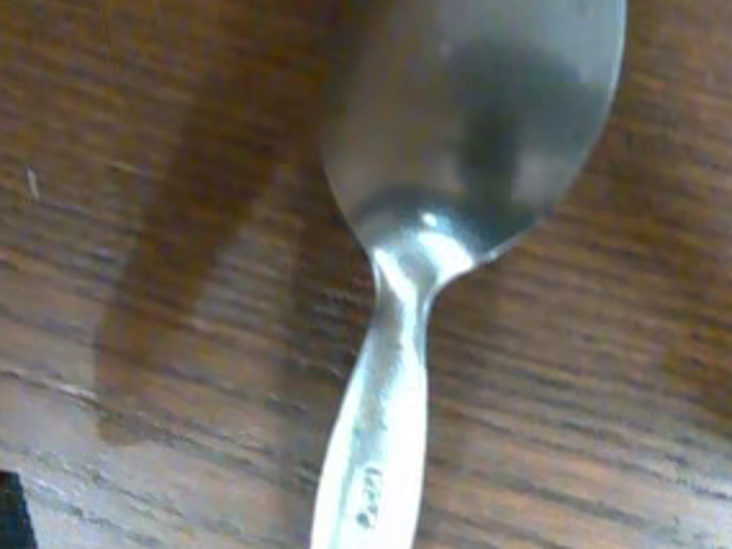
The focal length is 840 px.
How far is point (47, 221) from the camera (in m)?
0.10
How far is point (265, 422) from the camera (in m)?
0.10
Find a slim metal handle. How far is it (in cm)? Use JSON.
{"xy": [368, 496], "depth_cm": 9.9}
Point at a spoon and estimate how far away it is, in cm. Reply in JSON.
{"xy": [484, 34], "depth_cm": 8.3}
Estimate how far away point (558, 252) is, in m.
0.10
